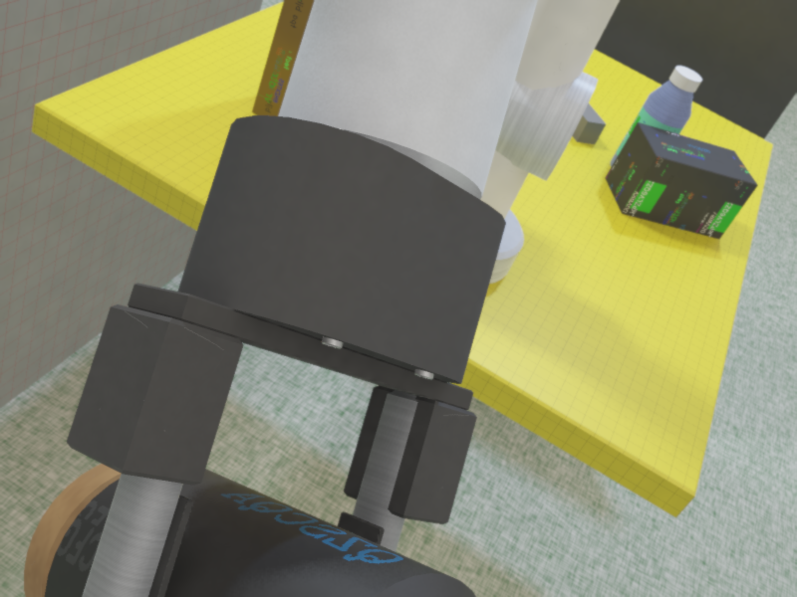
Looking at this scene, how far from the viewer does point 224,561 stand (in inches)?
8.05

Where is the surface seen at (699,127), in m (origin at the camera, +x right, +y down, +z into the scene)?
(0.399, -0.226, 1.217)

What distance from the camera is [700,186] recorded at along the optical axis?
93.6 cm

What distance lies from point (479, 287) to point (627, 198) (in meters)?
0.74

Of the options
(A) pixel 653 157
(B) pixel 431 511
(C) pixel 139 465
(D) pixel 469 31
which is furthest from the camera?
(A) pixel 653 157

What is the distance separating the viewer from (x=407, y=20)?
220 mm

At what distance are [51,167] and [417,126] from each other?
1087 millimetres

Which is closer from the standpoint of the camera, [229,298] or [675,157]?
[229,298]

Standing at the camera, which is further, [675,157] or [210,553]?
[675,157]

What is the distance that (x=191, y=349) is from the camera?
196mm

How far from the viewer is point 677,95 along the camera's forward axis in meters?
0.96

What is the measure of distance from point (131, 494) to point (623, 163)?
84.1 centimetres

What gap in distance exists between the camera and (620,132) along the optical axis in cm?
111.1

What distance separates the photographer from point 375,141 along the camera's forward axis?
8.21 inches

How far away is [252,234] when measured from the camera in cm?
20.6

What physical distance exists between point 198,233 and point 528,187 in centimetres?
73.0

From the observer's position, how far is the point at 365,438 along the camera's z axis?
10.56 inches

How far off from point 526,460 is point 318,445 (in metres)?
0.41

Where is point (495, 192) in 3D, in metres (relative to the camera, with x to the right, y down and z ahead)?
(0.076, -0.083, 0.723)

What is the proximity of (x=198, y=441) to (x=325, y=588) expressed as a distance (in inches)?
1.65

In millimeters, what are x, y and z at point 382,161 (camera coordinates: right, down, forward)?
(-4, -31, 209)

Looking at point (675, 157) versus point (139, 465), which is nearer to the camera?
point (139, 465)

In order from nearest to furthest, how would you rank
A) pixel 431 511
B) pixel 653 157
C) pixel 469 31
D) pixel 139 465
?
pixel 139 465 < pixel 469 31 < pixel 431 511 < pixel 653 157
